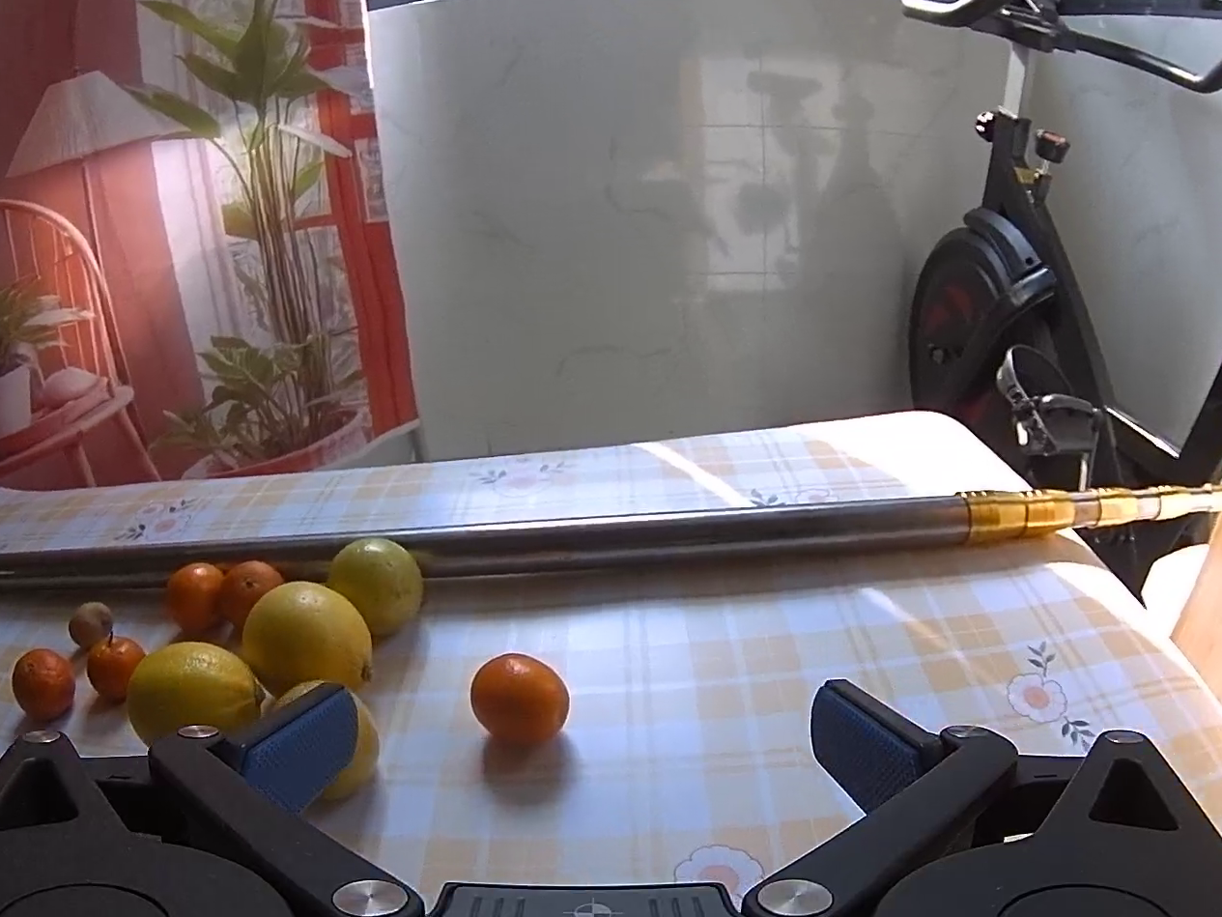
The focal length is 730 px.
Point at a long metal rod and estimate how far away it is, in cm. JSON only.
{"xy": [614, 542], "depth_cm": 37.5}
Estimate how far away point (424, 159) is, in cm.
124.9
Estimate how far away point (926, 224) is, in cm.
129.8
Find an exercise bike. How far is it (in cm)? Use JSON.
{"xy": [984, 289], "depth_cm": 99.2}
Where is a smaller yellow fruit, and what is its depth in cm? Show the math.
Pixel: (373, 573)
Opposite edges: (347, 545), (413, 617)
Size in the image = √((413 − 347)² + (617 − 545)²) = 98 px
True size ≈ 4.8 cm
Depth = focal length × true size / size in the image = 730 × 4.8 / 98 = 35.8 cm
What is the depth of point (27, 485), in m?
0.821
